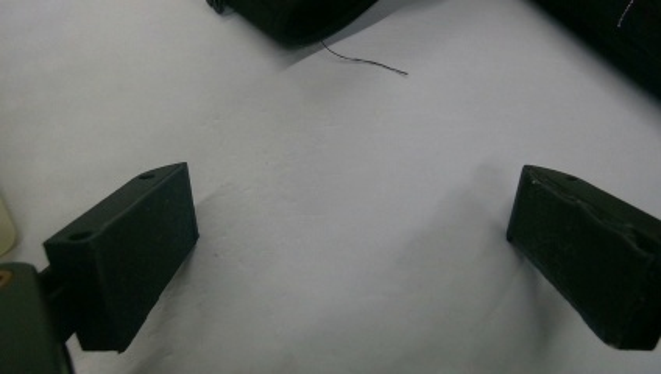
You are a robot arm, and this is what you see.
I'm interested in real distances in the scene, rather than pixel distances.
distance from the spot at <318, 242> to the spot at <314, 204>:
0.5 in
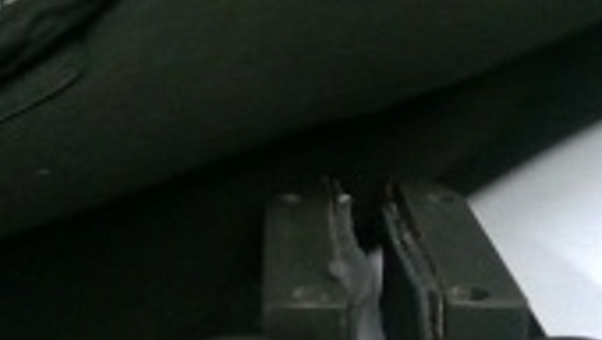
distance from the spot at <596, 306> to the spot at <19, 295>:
3.3 in
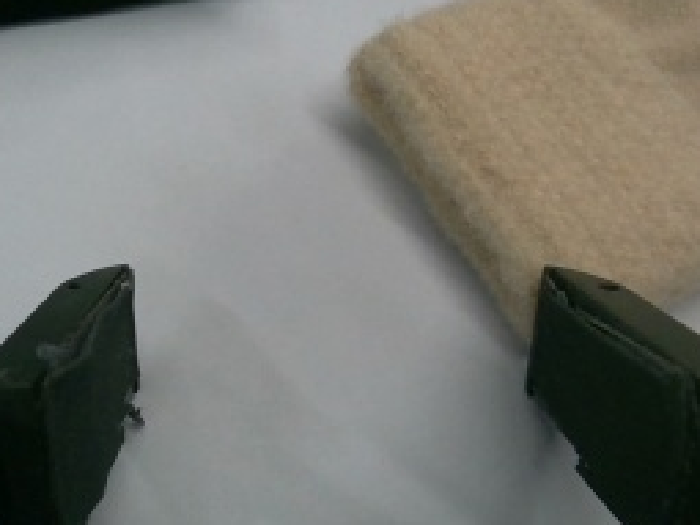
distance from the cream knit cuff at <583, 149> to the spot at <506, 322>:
1.4 in
